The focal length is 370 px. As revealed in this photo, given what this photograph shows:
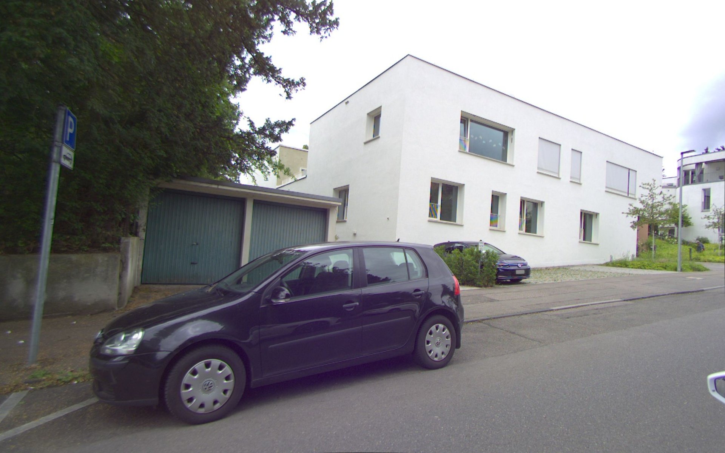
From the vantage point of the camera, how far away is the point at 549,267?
61.8 feet

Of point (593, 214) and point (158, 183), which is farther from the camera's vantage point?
point (593, 214)

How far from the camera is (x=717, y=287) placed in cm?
1213

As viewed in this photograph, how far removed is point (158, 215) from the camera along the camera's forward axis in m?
9.47

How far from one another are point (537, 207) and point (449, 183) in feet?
22.4

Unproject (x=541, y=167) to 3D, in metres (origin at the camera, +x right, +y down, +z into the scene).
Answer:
(9.92, -3.36, 20.96)

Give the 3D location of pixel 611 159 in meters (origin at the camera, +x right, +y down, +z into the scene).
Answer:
(16.19, -4.40, 24.49)

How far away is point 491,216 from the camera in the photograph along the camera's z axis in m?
19.5

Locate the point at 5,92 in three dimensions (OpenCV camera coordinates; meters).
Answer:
(-3.71, -1.36, 3.84)

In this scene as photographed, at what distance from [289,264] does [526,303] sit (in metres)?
6.64

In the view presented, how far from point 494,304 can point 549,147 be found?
53.2 ft

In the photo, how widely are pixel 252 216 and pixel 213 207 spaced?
108 centimetres

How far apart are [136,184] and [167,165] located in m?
1.47

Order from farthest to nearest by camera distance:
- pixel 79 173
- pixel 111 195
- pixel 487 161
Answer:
pixel 487 161, pixel 111 195, pixel 79 173

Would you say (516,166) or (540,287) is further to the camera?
(516,166)

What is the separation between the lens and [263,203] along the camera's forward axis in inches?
425

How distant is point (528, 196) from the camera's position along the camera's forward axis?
66.7 ft

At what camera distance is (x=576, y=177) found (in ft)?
74.1

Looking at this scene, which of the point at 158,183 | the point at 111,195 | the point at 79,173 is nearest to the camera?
the point at 79,173

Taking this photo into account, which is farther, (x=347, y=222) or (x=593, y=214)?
(x=593, y=214)

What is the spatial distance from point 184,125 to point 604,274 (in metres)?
15.4

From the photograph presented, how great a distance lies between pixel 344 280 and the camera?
161 inches

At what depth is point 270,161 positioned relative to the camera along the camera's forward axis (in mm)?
13313
